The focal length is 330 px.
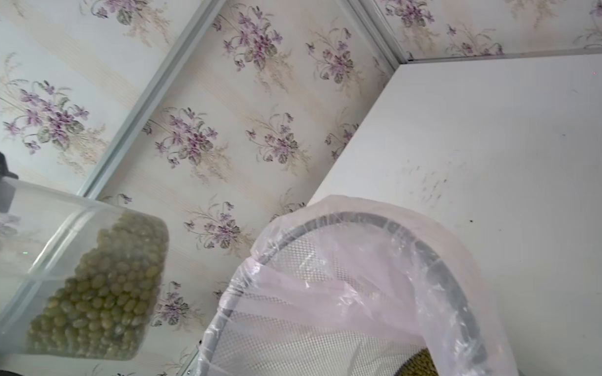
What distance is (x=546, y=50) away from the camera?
584 mm

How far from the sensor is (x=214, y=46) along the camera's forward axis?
2.159 feet

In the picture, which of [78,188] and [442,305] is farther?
[78,188]

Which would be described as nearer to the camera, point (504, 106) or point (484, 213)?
point (484, 213)

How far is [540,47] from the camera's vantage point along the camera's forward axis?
23.12 inches

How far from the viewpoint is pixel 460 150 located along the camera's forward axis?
55.9 centimetres

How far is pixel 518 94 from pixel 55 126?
761 mm

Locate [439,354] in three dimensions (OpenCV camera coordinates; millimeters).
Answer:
(68, 77, 160)

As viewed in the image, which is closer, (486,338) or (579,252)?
(486,338)

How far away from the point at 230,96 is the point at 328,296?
500mm

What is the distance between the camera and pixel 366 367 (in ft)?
1.241

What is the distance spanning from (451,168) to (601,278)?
0.244 meters

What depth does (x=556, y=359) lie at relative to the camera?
0.331 meters

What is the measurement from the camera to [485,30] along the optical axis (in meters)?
0.635

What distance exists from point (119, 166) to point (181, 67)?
0.211m

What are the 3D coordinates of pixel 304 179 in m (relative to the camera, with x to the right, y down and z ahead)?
(0.007, -0.016, 0.823)

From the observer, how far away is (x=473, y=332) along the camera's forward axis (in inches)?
5.82
